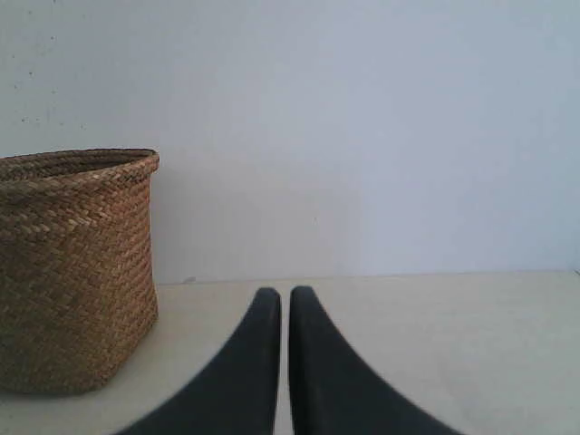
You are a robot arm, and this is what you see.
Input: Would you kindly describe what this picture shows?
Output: A brown woven basket stands at the left on a pale surface in front of a plain white wall, with dark gripper fingers at the bottom of the view.
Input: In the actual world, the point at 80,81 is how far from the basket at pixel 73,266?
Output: It comes to 0.32 m.
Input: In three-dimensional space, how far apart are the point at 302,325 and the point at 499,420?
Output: Roughly 0.39 m.
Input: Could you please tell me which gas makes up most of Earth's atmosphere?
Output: Nitrogen
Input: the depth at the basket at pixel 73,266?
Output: It's roughly 0.46 m from the lens.
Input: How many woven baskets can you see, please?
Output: There is one woven basket.
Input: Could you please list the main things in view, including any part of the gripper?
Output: Brown woven basket, pale surface, white wall, dark gripper fingers
